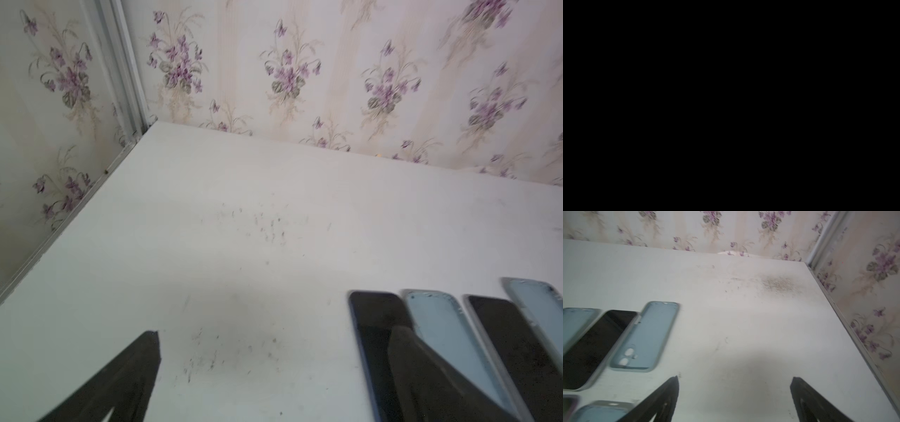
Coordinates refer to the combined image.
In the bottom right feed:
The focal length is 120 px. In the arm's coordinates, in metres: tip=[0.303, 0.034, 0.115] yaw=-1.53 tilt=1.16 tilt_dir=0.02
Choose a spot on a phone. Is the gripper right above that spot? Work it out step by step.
Phone: at (597, 346)
Going straight down, the gripper lands at: (728, 401)
Error right in the picture ≈ -0.239 m
Error up in the picture ≈ 0.079 m
Picture right, in the arm's axes = (cos(yaw), sin(yaw)) = (cos(-1.53), sin(-1.53)) = (0.041, -0.999)
Picture up, in the arm's axes = (-sin(yaw), cos(yaw)) = (0.999, 0.041)
Move = error right × picture right + error up × picture up = -0.239 × (0.041, -0.999) + 0.079 × (0.999, 0.041) = (0.069, 0.242) m
Goal = tip + move = (0.303, 0.034) + (0.069, 0.242) = (0.372, 0.276) m
Distance to move = √(0.069² + 0.242²) = 0.252 m
Lined up (within 0.02 m)? 0.252 ≥ 0.02, so no
